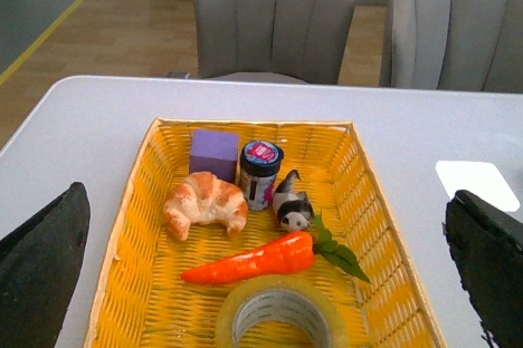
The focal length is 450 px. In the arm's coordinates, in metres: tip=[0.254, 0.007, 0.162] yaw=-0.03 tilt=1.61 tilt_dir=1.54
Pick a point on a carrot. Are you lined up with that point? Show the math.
Carrot: at (292, 253)
Spot straight below the gripper: below the image
Error right in the image ≈ 0.070 m
Error up in the image ≈ 0.252 m
Image right, in the arm's axes = (cos(yaw), sin(yaw)) = (cos(-0.03), sin(-0.03)) = (1.000, -0.030)
Image up, in the arm's axes = (-sin(yaw), cos(yaw)) = (0.030, 1.000)
Move = error right * image right + error up * image up = 0.070 * (1.000, -0.030) + 0.252 * (0.030, 1.000) = (0.078, 0.250) m
Goal = tip + move = (0.254, 0.007) + (0.078, 0.250) = (0.332, 0.257) m
Distance to move = sqrt(0.078^2 + 0.250^2) = 0.262 m
Lined up (within 0.02 m)? 0.262 >= 0.02, so no
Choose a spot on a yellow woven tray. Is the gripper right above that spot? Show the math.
Yellow woven tray: at (152, 320)
Spot straight below the gripper: below the image
Error right in the image ≈ -0.066 m
Error up in the image ≈ 0.198 m
Image right, in the arm's axes = (cos(yaw), sin(yaw)) = (cos(-0.03), sin(-0.03)) = (1.000, -0.030)
Image up, in the arm's axes = (-sin(yaw), cos(yaw)) = (0.030, 1.000)
Move = error right * image right + error up * image up = -0.066 * (1.000, -0.030) + 0.198 * (0.030, 1.000) = (-0.060, 0.200) m
Goal = tip + move = (0.254, 0.007) + (-0.060, 0.200) = (0.194, 0.207) m
Distance to move = sqrt((-0.060)^2 + 0.200^2) = 0.209 m
Lined up (within 0.02 m)? 0.209 >= 0.02, so no
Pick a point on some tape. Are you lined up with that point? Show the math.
Tape: at (279, 298)
Spot straight below the gripper: below the image
Error right in the image ≈ 0.051 m
Error up in the image ≈ 0.196 m
Image right, in the arm's axes = (cos(yaw), sin(yaw)) = (cos(-0.03), sin(-0.03)) = (1.000, -0.030)
Image up, in the arm's axes = (-sin(yaw), cos(yaw)) = (0.030, 1.000)
Move = error right * image right + error up * image up = 0.051 * (1.000, -0.030) + 0.196 * (0.030, 1.000) = (0.057, 0.194) m
Goal = tip + move = (0.254, 0.007) + (0.057, 0.194) = (0.311, 0.201) m
Distance to move = sqrt(0.057^2 + 0.194^2) = 0.202 m
Lined up (within 0.02 m)? 0.202 >= 0.02, so no
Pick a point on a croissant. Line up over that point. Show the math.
Croissant: at (205, 200)
Spot straight below the gripper: below the image
Error right in the image ≈ -0.022 m
Error up in the image ≈ 0.318 m
Image right, in the arm's axes = (cos(yaw), sin(yaw)) = (cos(-0.03), sin(-0.03)) = (1.000, -0.030)
Image up, in the arm's axes = (-sin(yaw), cos(yaw)) = (0.030, 1.000)
Move = error right * image right + error up * image up = -0.022 * (1.000, -0.030) + 0.318 * (0.030, 1.000) = (-0.012, 0.319) m
Goal = tip + move = (0.254, 0.007) + (-0.012, 0.319) = (0.242, 0.326) m
Distance to move = sqrt((-0.012)^2 + 0.319^2) = 0.319 m
Lined up before the move (within 0.02 m)? 0.319 >= 0.02, so no
